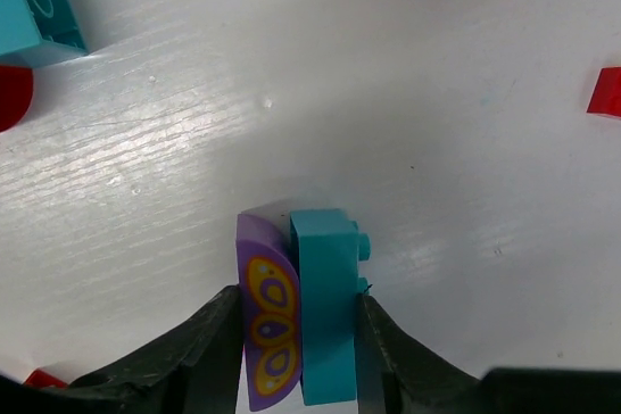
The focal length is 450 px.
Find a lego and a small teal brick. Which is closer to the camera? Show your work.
Lego: at (329, 242), depth ≈ 13.3 cm
Small teal brick: at (13, 19), depth ≈ 11.2 cm
Compare the depths: 11.2 < 13.3
Closer to the camera: small teal brick
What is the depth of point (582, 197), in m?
0.176
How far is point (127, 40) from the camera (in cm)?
14.4
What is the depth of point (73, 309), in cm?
17.1
